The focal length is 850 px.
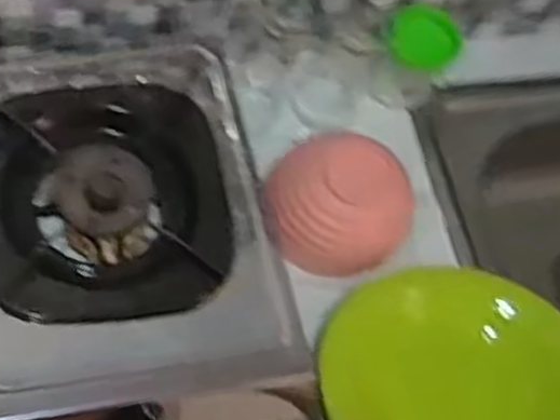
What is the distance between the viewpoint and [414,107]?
0.965 m

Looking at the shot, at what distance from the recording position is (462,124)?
99.8 centimetres

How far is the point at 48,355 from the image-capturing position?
0.643 m

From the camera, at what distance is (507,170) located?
1121mm

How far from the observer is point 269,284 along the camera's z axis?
2.338 ft

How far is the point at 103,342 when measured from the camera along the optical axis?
66.4 cm

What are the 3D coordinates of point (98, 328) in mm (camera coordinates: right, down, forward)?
(-146, 96, 669)

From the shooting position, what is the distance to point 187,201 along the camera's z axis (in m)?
0.724

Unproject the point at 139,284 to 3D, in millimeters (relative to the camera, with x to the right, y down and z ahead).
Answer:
(-115, 60, 682)

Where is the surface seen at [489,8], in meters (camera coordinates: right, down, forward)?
(0.200, -0.206, 0.992)

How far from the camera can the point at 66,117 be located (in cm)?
72.0

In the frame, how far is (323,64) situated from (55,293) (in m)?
0.411

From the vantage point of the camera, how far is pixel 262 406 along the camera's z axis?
80.7 cm
